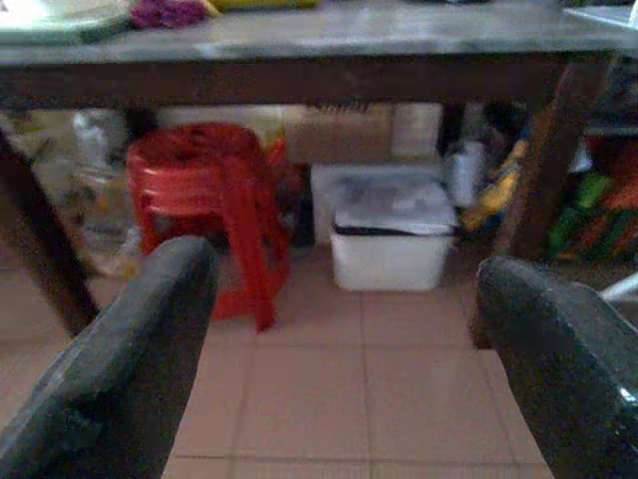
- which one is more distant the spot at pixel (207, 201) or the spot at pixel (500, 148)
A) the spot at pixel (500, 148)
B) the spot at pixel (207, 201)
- A
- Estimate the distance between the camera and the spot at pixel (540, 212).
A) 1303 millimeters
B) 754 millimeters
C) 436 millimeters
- B
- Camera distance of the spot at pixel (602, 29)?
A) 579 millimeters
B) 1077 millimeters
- A
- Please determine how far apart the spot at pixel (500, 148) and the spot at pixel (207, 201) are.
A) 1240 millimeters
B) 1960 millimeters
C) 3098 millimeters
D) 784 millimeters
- D
